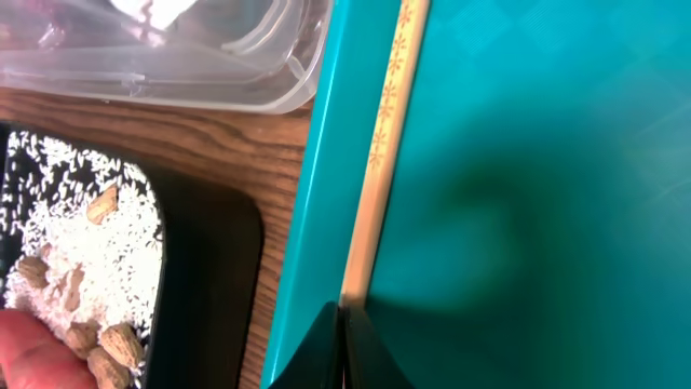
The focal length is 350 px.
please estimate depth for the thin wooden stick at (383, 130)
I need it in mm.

Approx. 99 mm.

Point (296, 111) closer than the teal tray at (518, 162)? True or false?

False.

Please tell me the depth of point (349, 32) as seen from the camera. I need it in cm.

Approx. 9.2 cm.

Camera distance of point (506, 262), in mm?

Approx. 84 mm.

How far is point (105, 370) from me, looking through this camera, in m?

Approx. 0.157 m.

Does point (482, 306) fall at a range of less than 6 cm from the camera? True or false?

False.

